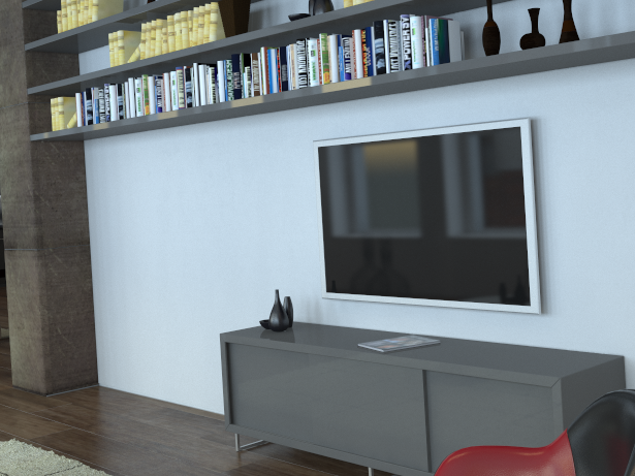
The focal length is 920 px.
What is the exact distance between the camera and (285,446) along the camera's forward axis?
4.77 metres

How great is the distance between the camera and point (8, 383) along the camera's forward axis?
6.85 m

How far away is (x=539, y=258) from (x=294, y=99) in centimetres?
137

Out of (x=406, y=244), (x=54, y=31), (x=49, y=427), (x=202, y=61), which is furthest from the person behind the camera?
(x=54, y=31)

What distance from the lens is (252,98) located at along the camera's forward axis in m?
4.46

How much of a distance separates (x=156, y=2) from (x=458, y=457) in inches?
135

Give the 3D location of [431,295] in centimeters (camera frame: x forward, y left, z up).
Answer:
(418, -52, -26)

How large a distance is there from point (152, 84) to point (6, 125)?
1.78 metres

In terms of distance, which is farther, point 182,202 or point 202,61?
point 182,202

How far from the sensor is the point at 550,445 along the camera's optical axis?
2.31 m

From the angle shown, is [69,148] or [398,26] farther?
[69,148]

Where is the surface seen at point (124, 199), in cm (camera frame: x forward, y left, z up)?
(615, 129, 26)

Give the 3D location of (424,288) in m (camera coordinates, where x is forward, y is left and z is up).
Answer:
(4.20, -0.49, -0.23)

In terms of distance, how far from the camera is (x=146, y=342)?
20.0 ft

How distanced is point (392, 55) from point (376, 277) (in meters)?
1.13

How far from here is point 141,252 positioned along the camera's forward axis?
6.04 metres

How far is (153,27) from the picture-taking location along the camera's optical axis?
5149 mm

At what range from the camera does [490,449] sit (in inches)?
93.8

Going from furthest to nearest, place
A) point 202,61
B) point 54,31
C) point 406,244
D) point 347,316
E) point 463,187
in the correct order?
point 54,31 → point 202,61 → point 347,316 → point 406,244 → point 463,187

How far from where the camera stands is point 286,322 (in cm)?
463

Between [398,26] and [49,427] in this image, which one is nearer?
[398,26]

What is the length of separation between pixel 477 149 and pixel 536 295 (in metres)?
0.67

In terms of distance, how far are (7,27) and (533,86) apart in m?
4.08
